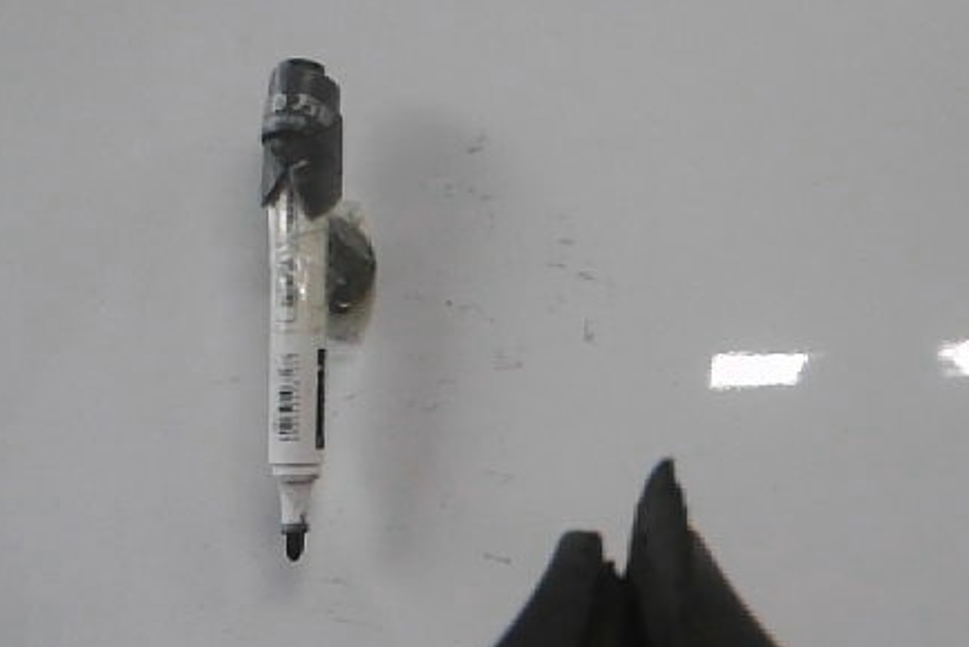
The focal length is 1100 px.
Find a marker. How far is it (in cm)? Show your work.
Location: (303, 106)
Edge pixels: (302, 61), (302, 549)
Size in pixels = 549 - 61 = 488 px
True size ≈ 13.5 cm
Depth = focal length · true size / size in pixels = 1100 · 13.5 / 488 = 30.4 cm
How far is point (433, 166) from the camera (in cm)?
32.9
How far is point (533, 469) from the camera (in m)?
0.319
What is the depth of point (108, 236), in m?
0.330
